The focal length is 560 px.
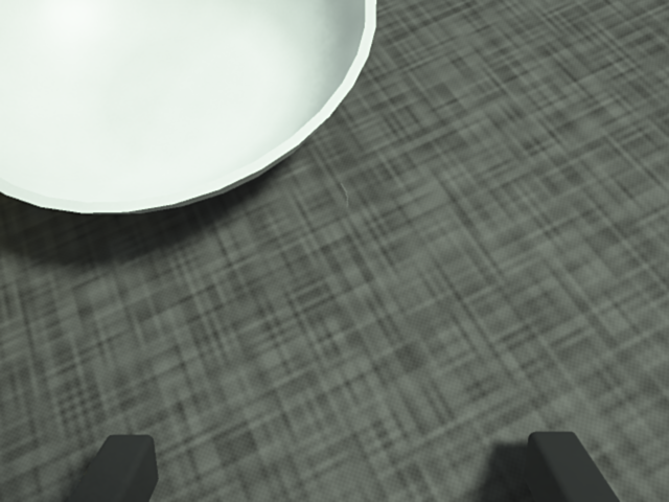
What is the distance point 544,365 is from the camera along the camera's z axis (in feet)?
0.45

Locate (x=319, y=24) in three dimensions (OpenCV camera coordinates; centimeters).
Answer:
(-0.5, -7.3, 18.3)

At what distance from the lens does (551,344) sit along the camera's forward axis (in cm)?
14.0

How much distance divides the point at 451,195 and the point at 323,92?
4.8cm

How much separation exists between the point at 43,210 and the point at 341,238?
0.09 meters

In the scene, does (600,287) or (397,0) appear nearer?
(600,287)

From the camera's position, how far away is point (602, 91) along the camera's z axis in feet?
0.58

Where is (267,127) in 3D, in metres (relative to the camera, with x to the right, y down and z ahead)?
(-0.021, -0.039, 0.177)

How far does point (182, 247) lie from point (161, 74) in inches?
2.65

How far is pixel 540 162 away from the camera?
166mm

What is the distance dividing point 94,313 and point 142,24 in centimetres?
10.9

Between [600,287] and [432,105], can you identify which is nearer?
[600,287]

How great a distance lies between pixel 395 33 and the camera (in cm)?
19.6

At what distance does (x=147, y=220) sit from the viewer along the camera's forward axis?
0.557 ft

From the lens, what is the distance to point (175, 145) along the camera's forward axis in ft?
0.58

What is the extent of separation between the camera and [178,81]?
19.0 centimetres

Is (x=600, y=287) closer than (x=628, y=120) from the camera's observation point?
Yes

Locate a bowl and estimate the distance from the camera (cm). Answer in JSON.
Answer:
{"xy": [165, 94], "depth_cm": 18.8}
